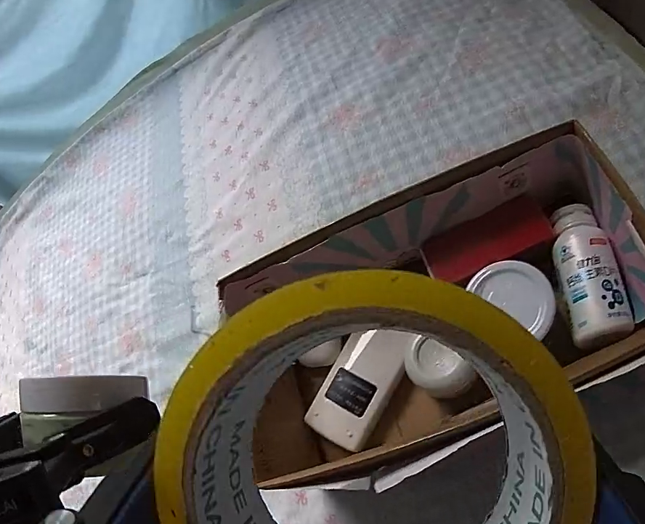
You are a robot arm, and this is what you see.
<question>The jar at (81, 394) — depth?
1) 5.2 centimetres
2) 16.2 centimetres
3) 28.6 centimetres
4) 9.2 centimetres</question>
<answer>2</answer>
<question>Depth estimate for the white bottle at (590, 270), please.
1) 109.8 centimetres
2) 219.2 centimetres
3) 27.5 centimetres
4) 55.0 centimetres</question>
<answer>3</answer>
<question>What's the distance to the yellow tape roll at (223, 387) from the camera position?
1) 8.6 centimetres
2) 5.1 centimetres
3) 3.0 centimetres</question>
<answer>1</answer>
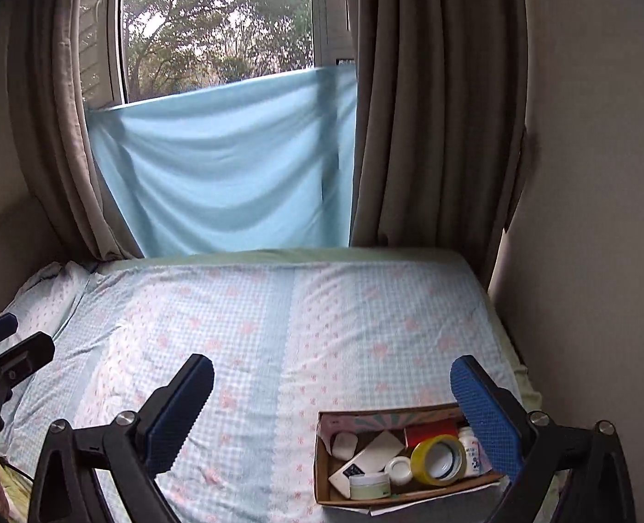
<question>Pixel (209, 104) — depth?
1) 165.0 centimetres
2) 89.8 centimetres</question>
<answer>2</answer>
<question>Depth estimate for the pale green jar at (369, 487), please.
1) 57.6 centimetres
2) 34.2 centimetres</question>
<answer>2</answer>
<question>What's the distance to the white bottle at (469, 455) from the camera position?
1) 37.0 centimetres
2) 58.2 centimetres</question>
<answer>1</answer>
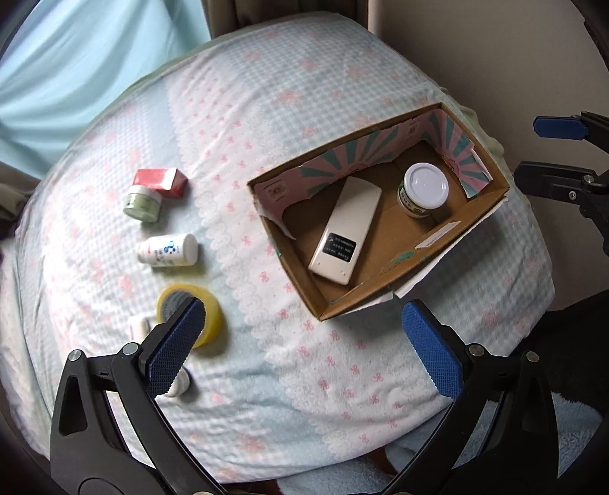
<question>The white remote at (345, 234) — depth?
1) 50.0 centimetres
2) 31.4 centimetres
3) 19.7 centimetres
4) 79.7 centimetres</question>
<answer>2</answer>
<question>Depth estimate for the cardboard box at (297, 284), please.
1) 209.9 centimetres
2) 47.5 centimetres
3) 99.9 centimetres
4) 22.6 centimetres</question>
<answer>4</answer>
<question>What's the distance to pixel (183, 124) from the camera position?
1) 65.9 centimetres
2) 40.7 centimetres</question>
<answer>2</answer>
